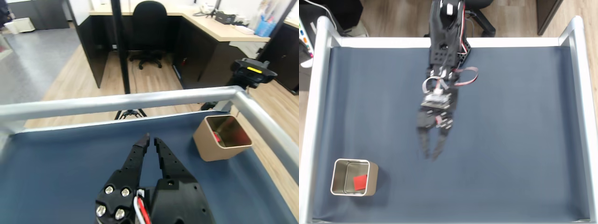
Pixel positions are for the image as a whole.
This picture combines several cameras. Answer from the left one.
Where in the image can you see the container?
(205, 139)

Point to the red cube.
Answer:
(215, 136)

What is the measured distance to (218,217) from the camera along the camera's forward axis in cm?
24.7
